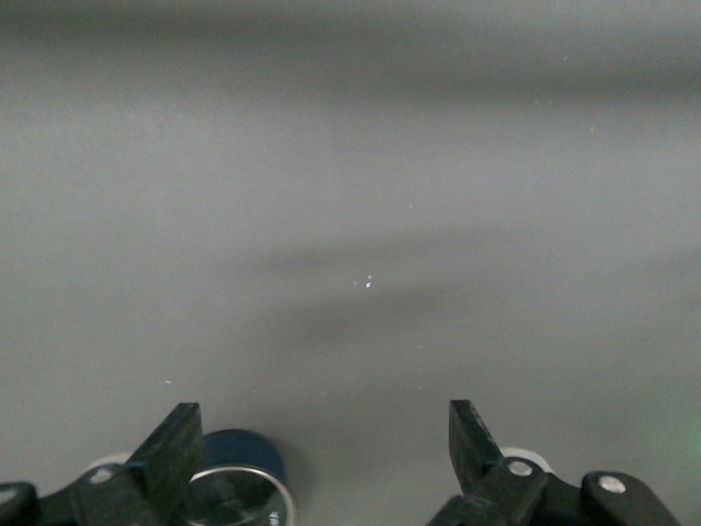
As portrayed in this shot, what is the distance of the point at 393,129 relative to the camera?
1.795ft

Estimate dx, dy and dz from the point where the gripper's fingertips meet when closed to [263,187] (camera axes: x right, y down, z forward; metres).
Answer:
(-0.101, -0.160, 0.356)

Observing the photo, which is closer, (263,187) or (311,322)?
(263,187)

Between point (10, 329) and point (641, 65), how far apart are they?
90.8cm

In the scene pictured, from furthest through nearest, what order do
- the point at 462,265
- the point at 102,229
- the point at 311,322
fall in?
the point at 462,265 → the point at 311,322 → the point at 102,229

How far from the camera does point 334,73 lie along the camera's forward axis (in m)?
0.514

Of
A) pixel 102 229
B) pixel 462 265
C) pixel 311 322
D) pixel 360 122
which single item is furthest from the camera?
pixel 462 265

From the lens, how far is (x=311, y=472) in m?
0.620

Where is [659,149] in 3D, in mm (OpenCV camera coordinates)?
(482, -186, 663)

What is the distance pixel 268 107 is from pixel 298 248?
6.81 inches

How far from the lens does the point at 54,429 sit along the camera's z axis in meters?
0.514

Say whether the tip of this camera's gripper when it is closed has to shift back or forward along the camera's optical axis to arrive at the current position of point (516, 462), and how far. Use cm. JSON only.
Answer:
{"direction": "back", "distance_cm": 5.9}

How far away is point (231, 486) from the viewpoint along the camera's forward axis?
514 mm

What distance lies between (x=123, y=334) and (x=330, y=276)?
264 millimetres

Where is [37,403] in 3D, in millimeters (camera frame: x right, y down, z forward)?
(-379, 163, 504)

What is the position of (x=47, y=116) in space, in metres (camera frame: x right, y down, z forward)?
(-0.326, -0.161, 0.448)

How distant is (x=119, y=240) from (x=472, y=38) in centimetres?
50.7

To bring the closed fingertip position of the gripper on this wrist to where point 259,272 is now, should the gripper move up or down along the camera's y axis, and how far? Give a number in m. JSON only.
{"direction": "up", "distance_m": 0.056}

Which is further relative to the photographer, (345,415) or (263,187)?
(345,415)

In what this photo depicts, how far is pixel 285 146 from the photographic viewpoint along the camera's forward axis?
517 millimetres

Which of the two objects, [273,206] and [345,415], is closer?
[273,206]

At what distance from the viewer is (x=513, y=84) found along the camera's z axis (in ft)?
1.892

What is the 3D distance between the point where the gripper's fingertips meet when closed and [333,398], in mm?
457

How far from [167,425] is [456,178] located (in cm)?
52.5

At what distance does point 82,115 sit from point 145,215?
121 mm

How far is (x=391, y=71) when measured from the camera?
53.1 cm

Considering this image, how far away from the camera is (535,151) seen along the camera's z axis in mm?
606
